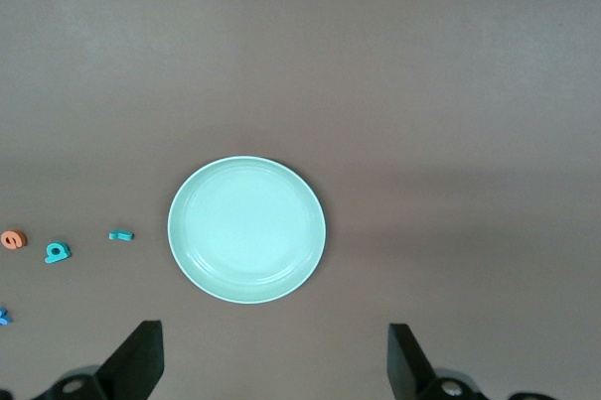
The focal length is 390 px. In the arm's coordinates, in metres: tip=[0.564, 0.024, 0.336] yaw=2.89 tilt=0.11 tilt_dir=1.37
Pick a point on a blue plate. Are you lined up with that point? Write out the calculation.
Blue plate: pixel (247, 227)
Going straight down, the gripper lands at: (291, 181)
Gap right in the picture ≈ -0.058 m
Gap up in the picture ≈ -0.064 m
Picture right, in the arm's axes = (cos(yaw), sin(yaw)) = (cos(2.89), sin(2.89)) = (-0.969, 0.249)
Picture up, in the arm's axes = (-sin(yaw), cos(yaw)) = (-0.249, -0.969)
Move = gap right * picture right + gap up * picture up = -0.058 * (-0.969, 0.249) + (-0.064) * (-0.249, -0.969) = (0.072, 0.048) m
Goal = tip + move = (0.564, 0.024) + (0.072, 0.048) = (0.636, 0.072) m
Length of the move = sqrt(0.072^2 + 0.048^2) = 0.087 m
Lined up (within 0.02 m)? 0.087 >= 0.02, so no
